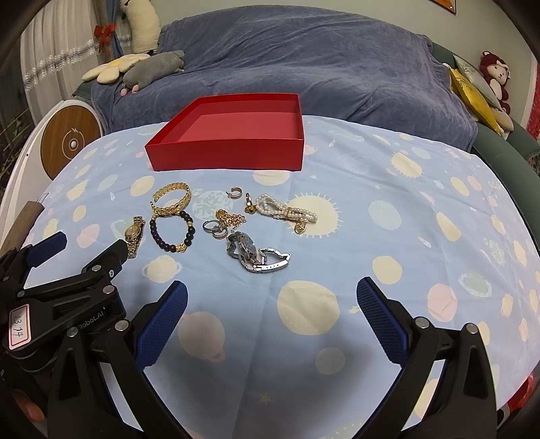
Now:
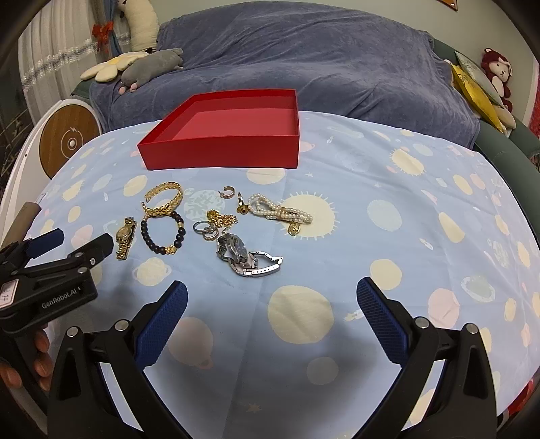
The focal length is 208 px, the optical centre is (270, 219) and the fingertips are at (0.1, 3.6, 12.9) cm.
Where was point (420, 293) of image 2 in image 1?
[419, 288]
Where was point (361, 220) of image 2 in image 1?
[363, 219]
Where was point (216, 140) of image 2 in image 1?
[223, 143]
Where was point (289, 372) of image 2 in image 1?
[298, 362]
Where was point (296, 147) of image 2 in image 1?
[301, 150]
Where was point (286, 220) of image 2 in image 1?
[292, 219]
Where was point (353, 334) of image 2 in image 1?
[358, 325]
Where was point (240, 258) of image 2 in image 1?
[250, 255]
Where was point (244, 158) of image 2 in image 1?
[250, 161]
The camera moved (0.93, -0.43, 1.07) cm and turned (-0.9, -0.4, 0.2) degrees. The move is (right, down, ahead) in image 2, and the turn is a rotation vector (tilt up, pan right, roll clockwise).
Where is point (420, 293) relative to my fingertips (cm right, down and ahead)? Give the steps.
In image 1: (419, 288)
Lens distortion: too large to triangulate
Depth ≈ 15.4 cm
Right of the camera ≈ 14.6 cm
Down from the camera ≈ 7.2 cm
Offset = (right, down, depth) − fingertips = (14.6, 7.2, 15.4) − (0.1, 3.6, 12.9) = (14.5, 3.6, 2.5) cm
If I closed now, would that point be between the fingertips? no
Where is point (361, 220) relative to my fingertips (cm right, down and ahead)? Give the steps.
In image 1: (363, 219)
Lens distortion: small
Corrected for the turn = (363, 219) rotated by (0.9, 0.4, -0.2) degrees = (365, 215)
Disparity in y = 215 − 220 = -5 px, too small to triangulate
Depth ≈ 21.7 cm
Right of the camera ≈ 10.3 cm
Down from the camera ≈ 0.1 cm
Offset = (right, down, depth) − fingertips = (10.3, 0.1, 21.7) − (0.1, 3.6, 12.9) = (10.2, -3.5, 8.8) cm
If I closed now, would that point be between the fingertips? no
